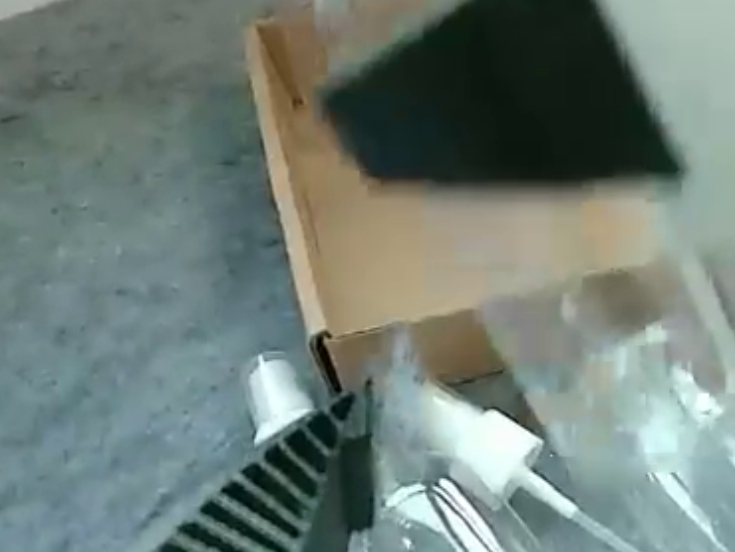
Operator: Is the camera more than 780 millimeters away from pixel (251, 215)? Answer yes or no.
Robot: no
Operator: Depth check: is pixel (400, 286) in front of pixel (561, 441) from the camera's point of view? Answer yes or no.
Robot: no
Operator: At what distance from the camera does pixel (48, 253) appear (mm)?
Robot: about 337 millimeters
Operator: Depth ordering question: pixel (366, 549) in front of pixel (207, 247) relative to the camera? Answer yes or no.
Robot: yes
